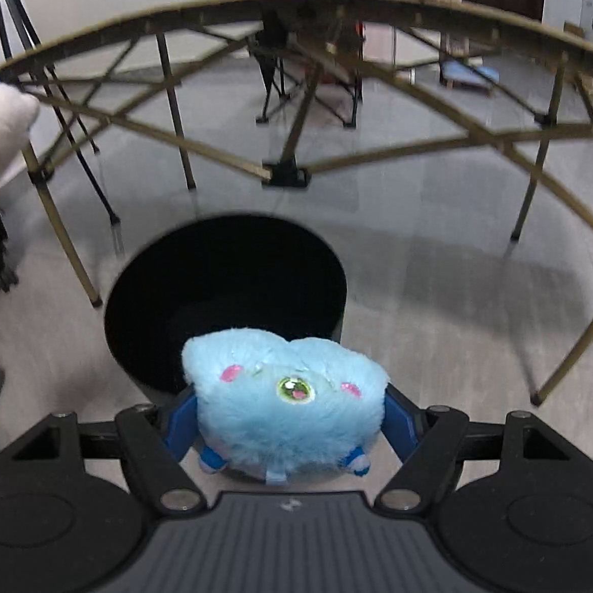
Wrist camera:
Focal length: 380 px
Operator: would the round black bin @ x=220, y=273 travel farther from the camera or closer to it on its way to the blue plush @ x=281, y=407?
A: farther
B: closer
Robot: B
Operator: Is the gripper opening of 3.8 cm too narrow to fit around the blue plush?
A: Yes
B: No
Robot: A
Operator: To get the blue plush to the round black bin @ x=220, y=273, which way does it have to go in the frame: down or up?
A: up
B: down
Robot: A
